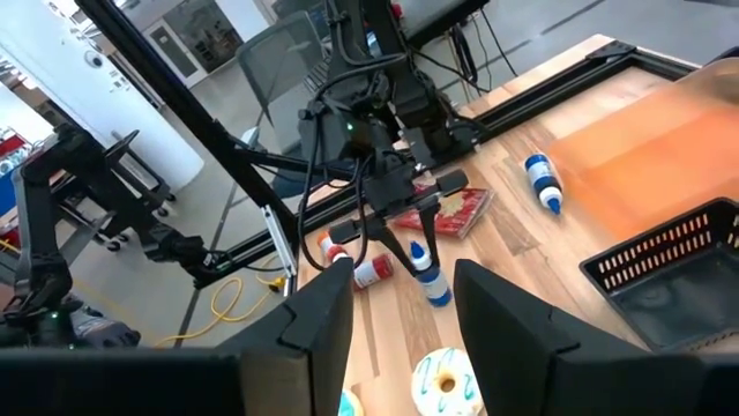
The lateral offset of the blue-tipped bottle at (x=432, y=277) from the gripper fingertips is 3in right.
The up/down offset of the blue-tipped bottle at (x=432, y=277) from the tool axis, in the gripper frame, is 8in down.
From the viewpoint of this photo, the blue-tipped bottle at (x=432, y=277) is 19in away.
